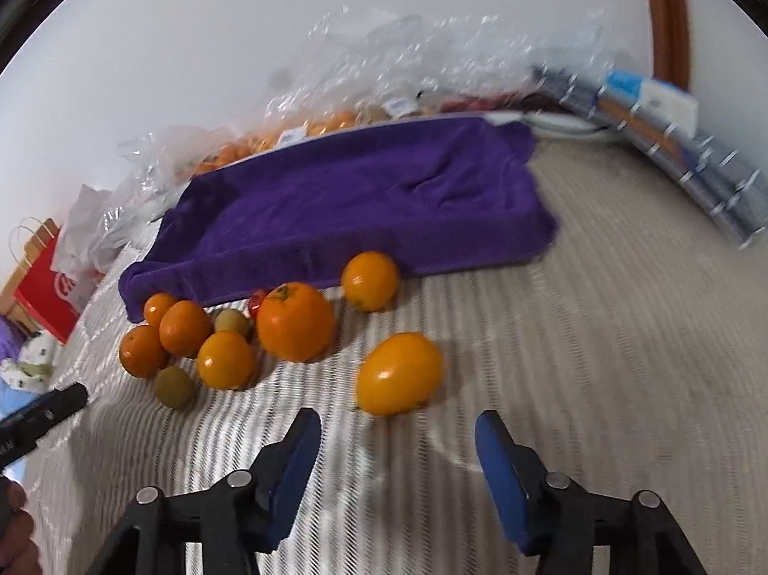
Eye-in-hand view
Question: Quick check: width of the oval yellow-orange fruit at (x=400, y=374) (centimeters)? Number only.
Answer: 3.5

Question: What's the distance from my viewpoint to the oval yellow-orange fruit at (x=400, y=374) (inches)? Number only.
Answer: 5.1

